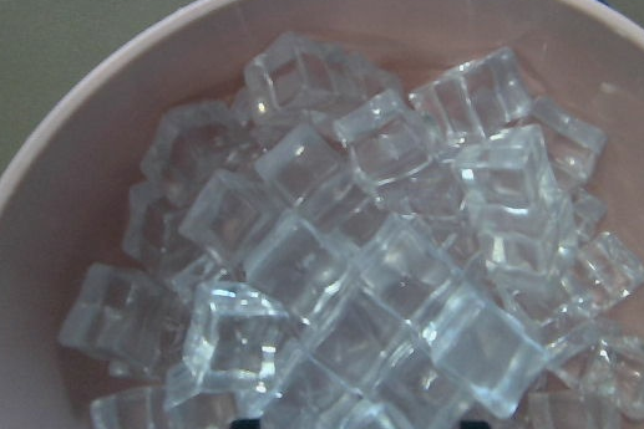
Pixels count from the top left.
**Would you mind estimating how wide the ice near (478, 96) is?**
The ice near (478, 96) measures 26 millimetres across.

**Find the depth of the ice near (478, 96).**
Relative to the camera, the ice near (478, 96) sits at a depth of 162 millimetres.

